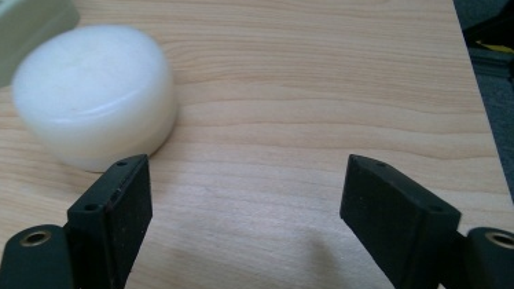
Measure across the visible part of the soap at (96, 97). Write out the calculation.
Real size ≈ 6.0 cm
Edge pixels: (25, 122), (171, 71)
Apparent size = √((171 − 25)² + (122 − 71)²) = 155 px
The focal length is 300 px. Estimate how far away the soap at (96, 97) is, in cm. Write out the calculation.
Depth = focal length × real size ÷ apparent size = 300 × 6.0 ÷ 155 = 11.6 cm
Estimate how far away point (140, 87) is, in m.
0.115
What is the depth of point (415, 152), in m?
0.138
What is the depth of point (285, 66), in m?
0.170
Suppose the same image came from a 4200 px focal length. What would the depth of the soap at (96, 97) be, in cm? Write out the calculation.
Depth = focal length × real size ÷ apparent size = 4200 × 6.0 ÷ 155 = 162.6 cm
